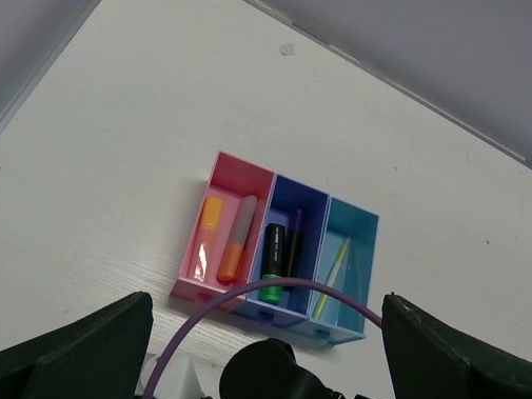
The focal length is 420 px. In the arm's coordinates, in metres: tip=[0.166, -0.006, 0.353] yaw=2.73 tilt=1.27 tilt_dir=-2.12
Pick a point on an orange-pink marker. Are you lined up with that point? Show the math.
Orange-pink marker: at (237, 240)
Spot straight below the gripper: (151, 375)
Error right in the image ≈ 0.084 m
Error up in the image ≈ 0.163 m
Image right, in the arm's axes = (cos(yaw), sin(yaw)) = (cos(2.73), sin(2.73)) = (-0.916, 0.400)
Image up, in the arm's axes = (-sin(yaw), cos(yaw)) = (-0.400, -0.916)
Move = error right × image right + error up × image up = 0.084 × (-0.916, 0.400) + 0.163 × (-0.400, -0.916) = (-0.142, -0.116) m
New position = tip + move = (0.166, -0.006) + (-0.142, -0.116) = (0.024, -0.122) m
Distance to move = √((-0.142)² + (-0.116)²) = 0.183 m
Lined up (within 0.02 m)? 0.183 ≥ 0.02, so no
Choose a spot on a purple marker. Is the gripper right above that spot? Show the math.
Purple marker: at (294, 238)
Spot straight below the gripper: (151, 375)
Error right in the image ≈ 0.160 m
Error up in the image ≈ 0.177 m
Image right, in the arm's axes = (cos(yaw), sin(yaw)) = (cos(2.73), sin(2.73)) = (-0.916, 0.400)
Image up, in the arm's axes = (-sin(yaw), cos(yaw)) = (-0.400, -0.916)
Move = error right × image right + error up × image up = 0.160 × (-0.916, 0.400) + 0.177 × (-0.400, -0.916) = (-0.217, -0.098) m
New position = tip + move = (0.166, -0.006) + (-0.217, -0.098) = (-0.051, -0.104) m
Distance to move = √((-0.217)² + (-0.098)²) = 0.238 m
Lined up (within 0.02 m)? 0.238 ≥ 0.02, so no
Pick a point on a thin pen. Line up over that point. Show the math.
Thin pen: at (337, 265)
Spot straight below the gripper: (151, 375)
Error right in the image ≈ 0.231 m
Error up in the image ≈ 0.153 m
Image right, in the arm's axes = (cos(yaw), sin(yaw)) = (cos(2.73), sin(2.73)) = (-0.916, 0.400)
Image up, in the arm's axes = (-sin(yaw), cos(yaw)) = (-0.400, -0.916)
Move = error right × image right + error up × image up = 0.231 × (-0.916, 0.400) + 0.153 × (-0.400, -0.916) = (-0.273, -0.048) m
New position = tip + move = (0.166, -0.006) + (-0.273, -0.048) = (-0.107, -0.054) m
Distance to move = √((-0.273)² + (-0.048)²) = 0.277 m
Already lined up (within 0.02 m)? 0.277 ≥ 0.02, so no
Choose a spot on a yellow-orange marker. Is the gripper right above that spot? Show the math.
Yellow-orange marker: at (209, 224)
Spot straight below the gripper: (151, 375)
Error right in the image ≈ 0.048 m
Error up in the image ≈ 0.180 m
Image right, in the arm's axes = (cos(yaw), sin(yaw)) = (cos(2.73), sin(2.73)) = (-0.916, 0.400)
Image up, in the arm's axes = (-sin(yaw), cos(yaw)) = (-0.400, -0.916)
Move = error right × image right + error up × image up = 0.048 × (-0.916, 0.400) + 0.180 × (-0.400, -0.916) = (-0.116, -0.146) m
New position = tip + move = (0.166, -0.006) + (-0.116, -0.146) = (0.050, -0.152) m
Distance to move = √((-0.116)² + (-0.146)²) = 0.186 m
Lined up (within 0.02 m)? 0.186 ≥ 0.02, so no
